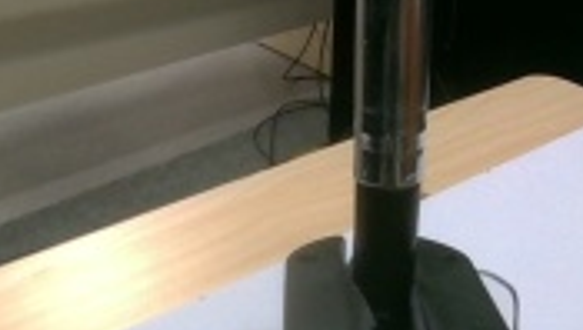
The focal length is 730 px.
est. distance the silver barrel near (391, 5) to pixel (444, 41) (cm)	145
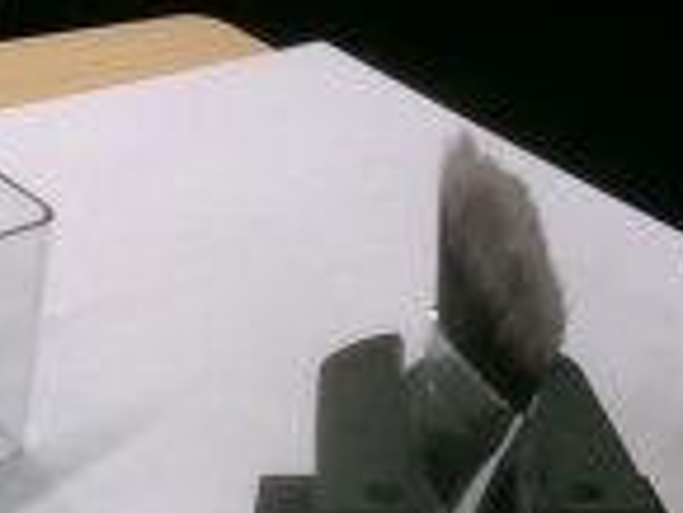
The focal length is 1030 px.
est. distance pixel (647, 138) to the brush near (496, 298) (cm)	110
